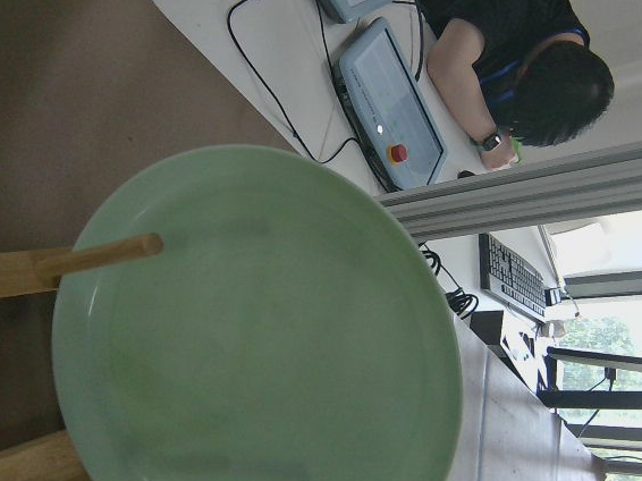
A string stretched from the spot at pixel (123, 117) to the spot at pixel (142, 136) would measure 1.9 cm.
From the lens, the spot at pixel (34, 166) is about 32.4 cm away.
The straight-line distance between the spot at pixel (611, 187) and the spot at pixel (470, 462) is 49.3 cm.
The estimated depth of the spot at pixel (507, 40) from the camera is 118.2 cm.
